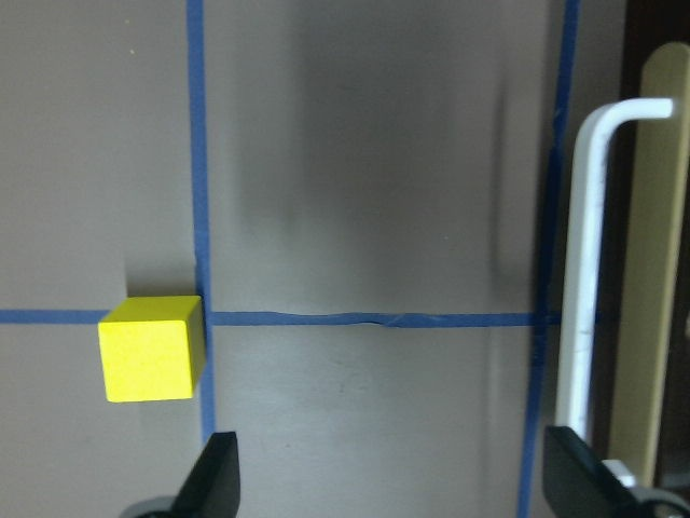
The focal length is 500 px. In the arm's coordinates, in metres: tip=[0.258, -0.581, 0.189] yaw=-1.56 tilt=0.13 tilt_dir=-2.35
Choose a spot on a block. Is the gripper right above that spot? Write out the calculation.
Block: at (152, 335)
Going straight down, the gripper lands at: (340, 288)
Error right in the image ~ -0.115 m
Error up in the image ~ -0.013 m
Image right, in the arm's axes = (cos(yaw), sin(yaw)) = (cos(-1.56), sin(-1.56)) = (0.011, -1.000)
Image up, in the arm's axes = (-sin(yaw), cos(yaw)) = (1.000, 0.011)
Move = error right * image right + error up * image up = -0.115 * (0.011, -1.000) + (-0.013) * (1.000, 0.011) = (-0.014, 0.115) m
Target = tip + move = (0.258, -0.581) + (-0.014, 0.115) = (0.244, -0.466) m
Distance to move = sqrt((-0.014)**2 + 0.115**2) = 0.116 m
Lined up (within 0.02 m)? 0.116 >= 0.02, so no
